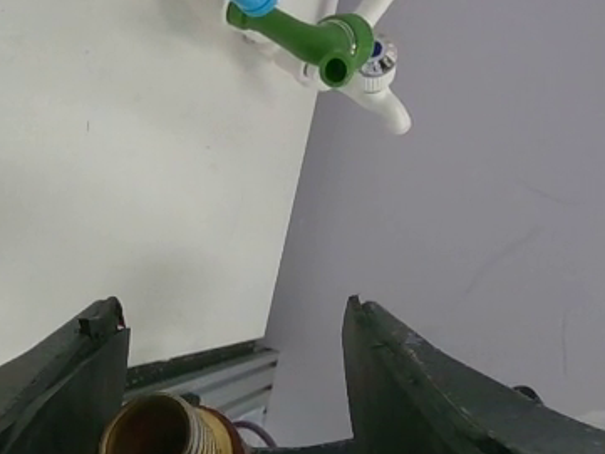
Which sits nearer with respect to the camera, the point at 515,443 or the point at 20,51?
the point at 515,443

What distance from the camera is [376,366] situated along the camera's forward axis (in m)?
0.12

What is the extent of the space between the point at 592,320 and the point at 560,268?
0.200 ft

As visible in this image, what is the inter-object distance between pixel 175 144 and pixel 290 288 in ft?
1.19

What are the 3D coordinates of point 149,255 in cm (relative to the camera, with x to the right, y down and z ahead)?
(-11.5, 2.1, 48.6)

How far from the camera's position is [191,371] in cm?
60.2

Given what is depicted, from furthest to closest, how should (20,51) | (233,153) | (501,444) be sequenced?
(233,153), (20,51), (501,444)

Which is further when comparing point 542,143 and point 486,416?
point 542,143

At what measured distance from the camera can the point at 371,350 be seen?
12.1 centimetres

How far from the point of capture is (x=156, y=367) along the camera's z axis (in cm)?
53.4

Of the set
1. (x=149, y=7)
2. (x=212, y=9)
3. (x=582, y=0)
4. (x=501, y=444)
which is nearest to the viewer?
(x=501, y=444)

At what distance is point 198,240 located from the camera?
0.55m

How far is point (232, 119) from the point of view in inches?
22.16

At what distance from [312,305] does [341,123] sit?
0.22 meters

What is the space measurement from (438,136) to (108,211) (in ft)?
1.43

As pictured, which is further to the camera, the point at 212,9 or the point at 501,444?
the point at 212,9

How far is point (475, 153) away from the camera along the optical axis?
73.8 centimetres

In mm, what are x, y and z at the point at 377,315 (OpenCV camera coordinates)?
(15, 17, 131)

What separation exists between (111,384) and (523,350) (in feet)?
2.17

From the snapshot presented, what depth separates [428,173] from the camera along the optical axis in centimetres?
75.4

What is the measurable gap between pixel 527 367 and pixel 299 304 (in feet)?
0.87

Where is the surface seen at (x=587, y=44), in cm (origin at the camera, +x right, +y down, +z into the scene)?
(29.0, -18.6, 69.9)

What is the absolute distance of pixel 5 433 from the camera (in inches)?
2.86
